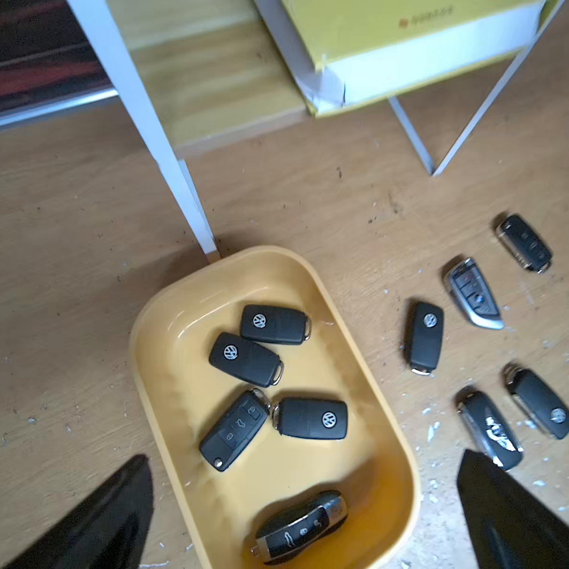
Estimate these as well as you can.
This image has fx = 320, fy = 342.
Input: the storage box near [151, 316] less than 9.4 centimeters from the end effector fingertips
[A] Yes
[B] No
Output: B
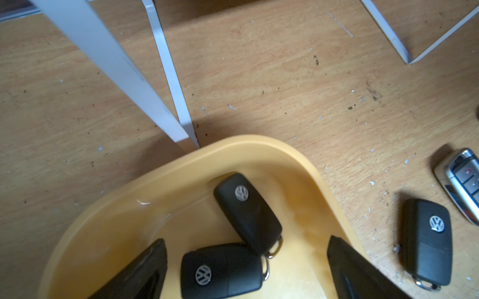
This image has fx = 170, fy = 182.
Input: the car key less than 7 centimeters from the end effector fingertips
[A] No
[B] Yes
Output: B
